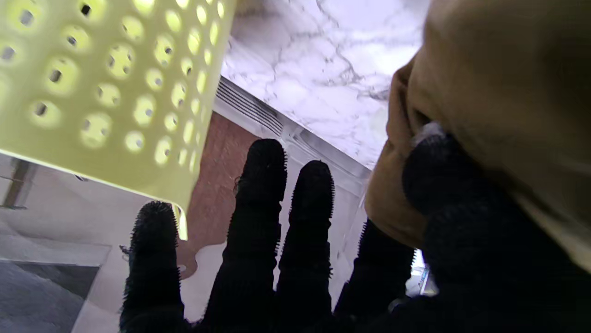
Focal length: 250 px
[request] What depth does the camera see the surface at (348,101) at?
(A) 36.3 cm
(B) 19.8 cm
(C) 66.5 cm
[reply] A
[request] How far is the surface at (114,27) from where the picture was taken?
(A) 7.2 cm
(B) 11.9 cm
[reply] B
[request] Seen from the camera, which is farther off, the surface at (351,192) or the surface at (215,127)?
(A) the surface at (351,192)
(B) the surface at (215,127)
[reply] A
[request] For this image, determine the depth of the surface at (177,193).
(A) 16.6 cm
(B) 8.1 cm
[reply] A
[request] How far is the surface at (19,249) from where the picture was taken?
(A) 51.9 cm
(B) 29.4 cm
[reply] B
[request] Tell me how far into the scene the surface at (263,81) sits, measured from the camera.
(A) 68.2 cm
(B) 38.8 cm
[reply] B
